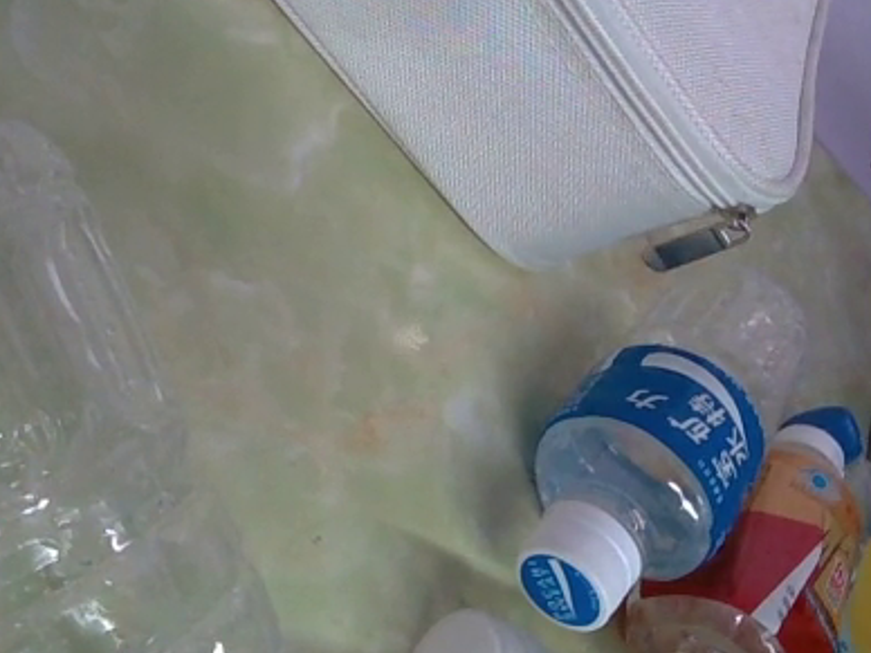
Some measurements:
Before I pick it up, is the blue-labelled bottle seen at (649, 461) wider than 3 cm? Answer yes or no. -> Yes.
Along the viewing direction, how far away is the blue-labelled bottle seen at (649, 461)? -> 25.7 cm.
